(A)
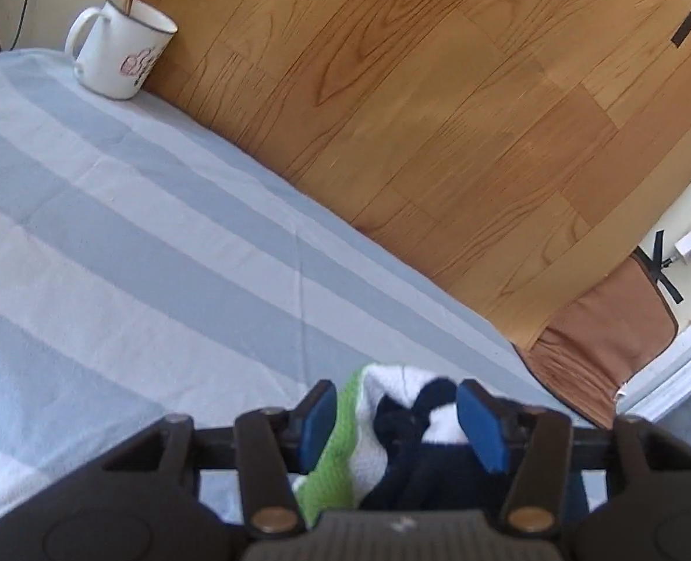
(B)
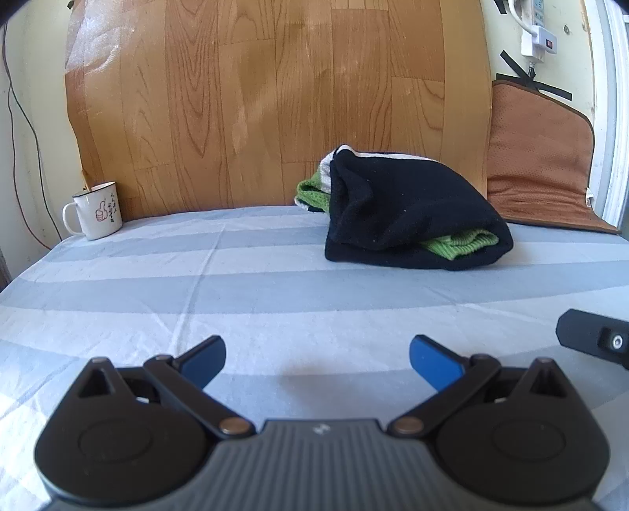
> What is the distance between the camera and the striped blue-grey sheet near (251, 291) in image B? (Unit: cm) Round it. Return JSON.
{"result_cm": 25}
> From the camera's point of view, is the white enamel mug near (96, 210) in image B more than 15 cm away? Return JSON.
{"result": true}
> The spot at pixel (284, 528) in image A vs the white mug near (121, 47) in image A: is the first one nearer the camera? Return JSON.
{"result": true}
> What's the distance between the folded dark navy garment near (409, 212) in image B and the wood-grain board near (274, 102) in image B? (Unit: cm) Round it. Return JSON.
{"result_cm": 29}
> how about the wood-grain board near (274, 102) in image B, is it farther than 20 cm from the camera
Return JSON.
{"result": true}
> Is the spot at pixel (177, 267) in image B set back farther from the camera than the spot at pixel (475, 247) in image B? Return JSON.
{"result": true}
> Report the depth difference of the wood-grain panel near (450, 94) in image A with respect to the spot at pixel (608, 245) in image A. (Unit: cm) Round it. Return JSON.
{"result_cm": -11}
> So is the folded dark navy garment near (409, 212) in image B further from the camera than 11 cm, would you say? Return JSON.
{"result": true}
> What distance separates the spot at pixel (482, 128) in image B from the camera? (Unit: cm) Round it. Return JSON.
{"result_cm": 40}
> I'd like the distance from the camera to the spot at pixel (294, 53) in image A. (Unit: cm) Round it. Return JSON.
{"result_cm": 41}
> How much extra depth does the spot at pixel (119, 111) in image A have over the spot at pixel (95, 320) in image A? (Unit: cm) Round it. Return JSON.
{"result_cm": 15}
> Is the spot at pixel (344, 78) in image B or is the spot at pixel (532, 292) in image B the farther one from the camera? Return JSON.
{"result": "spot at pixel (344, 78) in image B"}
